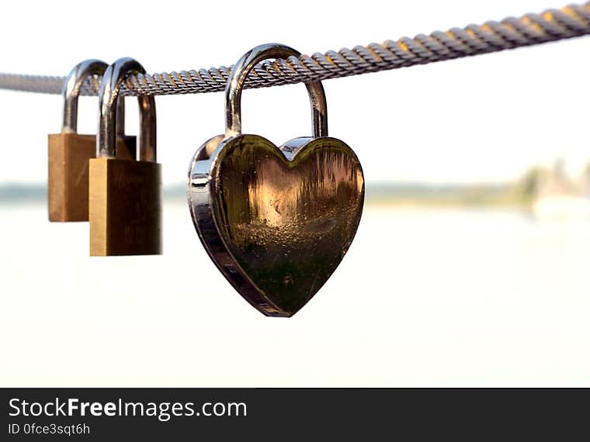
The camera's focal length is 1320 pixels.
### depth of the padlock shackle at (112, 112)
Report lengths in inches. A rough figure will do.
16 inches

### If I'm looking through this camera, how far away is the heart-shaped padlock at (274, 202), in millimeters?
367 millimeters

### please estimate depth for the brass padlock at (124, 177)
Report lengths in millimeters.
413 millimeters

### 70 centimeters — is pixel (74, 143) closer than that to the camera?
yes

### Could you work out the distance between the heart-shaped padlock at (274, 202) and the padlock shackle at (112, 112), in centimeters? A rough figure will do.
8 centimeters

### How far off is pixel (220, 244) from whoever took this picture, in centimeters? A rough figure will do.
35 centimeters

